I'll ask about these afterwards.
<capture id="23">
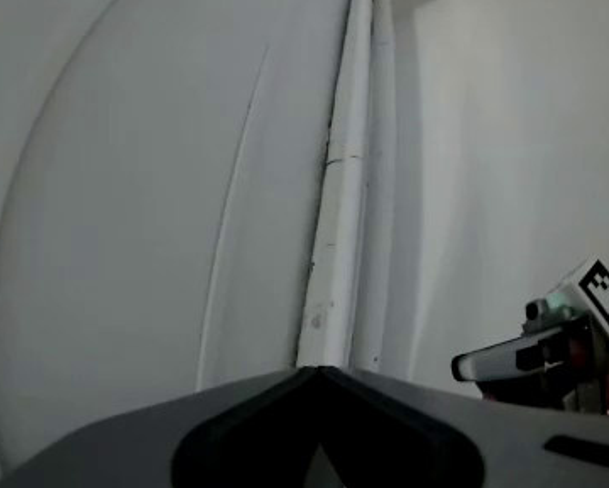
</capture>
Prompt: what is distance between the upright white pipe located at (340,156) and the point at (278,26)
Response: 33.5 cm

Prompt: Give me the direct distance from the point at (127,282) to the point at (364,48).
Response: 82.6 cm

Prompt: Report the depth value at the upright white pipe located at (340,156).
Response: 56.9 cm

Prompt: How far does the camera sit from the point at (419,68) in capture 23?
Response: 103.3 cm

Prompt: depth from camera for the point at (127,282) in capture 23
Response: 28.1 cm

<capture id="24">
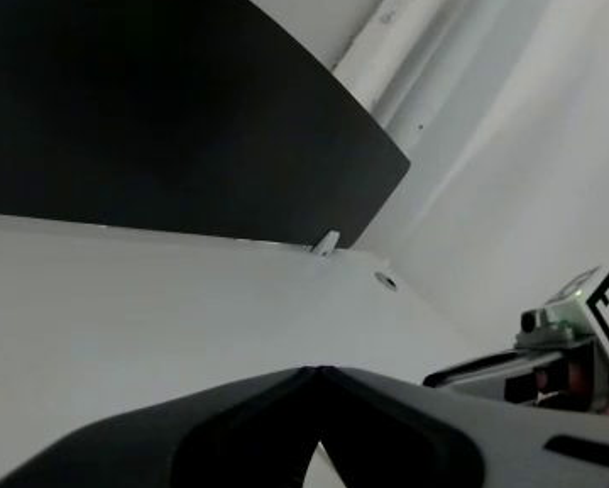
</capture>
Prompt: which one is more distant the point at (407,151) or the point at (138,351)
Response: The point at (407,151)

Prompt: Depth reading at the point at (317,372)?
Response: 10.2 cm

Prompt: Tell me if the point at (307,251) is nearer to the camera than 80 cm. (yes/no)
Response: Yes

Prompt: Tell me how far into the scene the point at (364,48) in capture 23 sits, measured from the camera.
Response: 64.2 cm

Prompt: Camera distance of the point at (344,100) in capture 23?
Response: 61.1 cm

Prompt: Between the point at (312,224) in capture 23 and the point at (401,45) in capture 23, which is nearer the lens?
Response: The point at (312,224) in capture 23

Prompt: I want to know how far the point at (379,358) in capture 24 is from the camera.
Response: 35.0 cm

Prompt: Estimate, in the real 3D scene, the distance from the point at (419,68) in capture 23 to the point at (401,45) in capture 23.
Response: 22.6 cm

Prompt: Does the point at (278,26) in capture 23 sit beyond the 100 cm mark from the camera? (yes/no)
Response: No

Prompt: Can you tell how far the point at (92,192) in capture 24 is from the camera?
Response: 19.4 cm

